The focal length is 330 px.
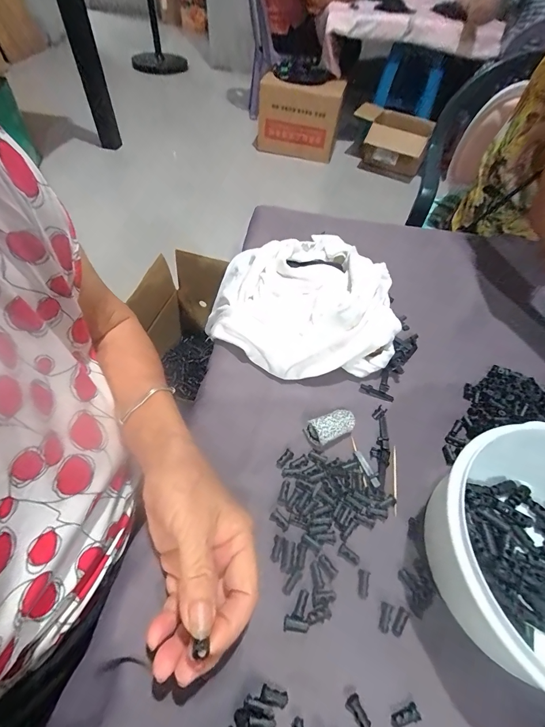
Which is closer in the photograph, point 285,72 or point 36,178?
point 36,178

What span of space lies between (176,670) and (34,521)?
0.128m

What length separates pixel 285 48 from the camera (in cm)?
168.2

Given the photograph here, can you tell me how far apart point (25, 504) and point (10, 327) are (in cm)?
11.3

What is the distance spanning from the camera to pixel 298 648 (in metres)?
0.220

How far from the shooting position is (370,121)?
67.66 inches

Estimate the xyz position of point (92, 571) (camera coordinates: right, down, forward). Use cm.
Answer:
(-14.9, 17.2, 27.1)

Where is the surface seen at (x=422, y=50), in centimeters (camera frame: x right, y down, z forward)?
(61.0, -127.2, 133.2)

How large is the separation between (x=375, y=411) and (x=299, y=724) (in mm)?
231

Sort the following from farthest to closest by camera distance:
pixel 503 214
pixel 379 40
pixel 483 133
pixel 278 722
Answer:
pixel 379 40
pixel 483 133
pixel 503 214
pixel 278 722

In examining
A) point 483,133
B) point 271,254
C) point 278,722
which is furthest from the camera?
point 483,133

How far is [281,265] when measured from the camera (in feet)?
1.284

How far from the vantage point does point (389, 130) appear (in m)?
1.609

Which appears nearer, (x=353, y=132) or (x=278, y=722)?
(x=278, y=722)

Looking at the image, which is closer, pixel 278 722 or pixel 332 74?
pixel 278 722

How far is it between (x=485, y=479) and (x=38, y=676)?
1.324 feet

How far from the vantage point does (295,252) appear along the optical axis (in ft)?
1.377

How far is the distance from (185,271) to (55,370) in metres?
0.651

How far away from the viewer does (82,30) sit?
1283mm

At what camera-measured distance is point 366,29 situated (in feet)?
5.100

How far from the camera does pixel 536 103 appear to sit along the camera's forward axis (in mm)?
433

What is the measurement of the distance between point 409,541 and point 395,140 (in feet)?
6.160

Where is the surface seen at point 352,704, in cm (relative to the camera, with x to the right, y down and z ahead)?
(5.0, 21.2, 20.4)
